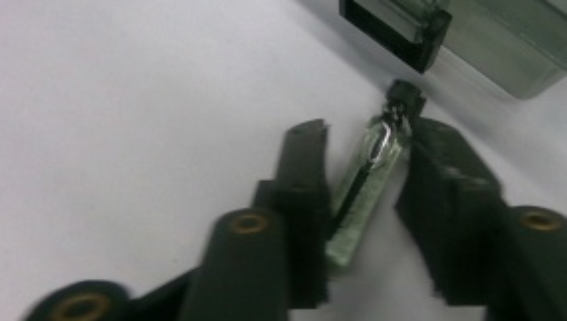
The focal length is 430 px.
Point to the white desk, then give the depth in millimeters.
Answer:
(96, 78), 127 millimeters

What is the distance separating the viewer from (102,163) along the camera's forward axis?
0.124 meters

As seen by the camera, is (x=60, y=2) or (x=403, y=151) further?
(x=60, y=2)

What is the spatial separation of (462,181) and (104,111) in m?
0.098

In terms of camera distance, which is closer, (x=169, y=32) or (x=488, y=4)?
(x=488, y=4)

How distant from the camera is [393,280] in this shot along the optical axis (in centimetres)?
10.3

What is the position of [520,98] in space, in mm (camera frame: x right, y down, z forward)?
(58, -15, 100)

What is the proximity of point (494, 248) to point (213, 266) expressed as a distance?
4.6 cm

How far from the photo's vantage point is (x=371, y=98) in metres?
0.109

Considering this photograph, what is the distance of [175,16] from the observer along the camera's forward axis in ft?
0.408

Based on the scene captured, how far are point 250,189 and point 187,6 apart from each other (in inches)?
2.13

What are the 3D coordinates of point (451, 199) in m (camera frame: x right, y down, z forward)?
(0.029, 0.007, 0.071)

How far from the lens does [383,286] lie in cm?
10.4

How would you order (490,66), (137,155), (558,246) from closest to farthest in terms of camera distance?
1. (558,246)
2. (490,66)
3. (137,155)

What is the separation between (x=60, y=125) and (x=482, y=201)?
113 millimetres

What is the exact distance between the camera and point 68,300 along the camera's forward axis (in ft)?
0.212

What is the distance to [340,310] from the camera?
0.105 meters

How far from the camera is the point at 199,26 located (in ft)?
0.401

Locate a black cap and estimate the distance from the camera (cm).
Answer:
(405,98), 10.3 cm
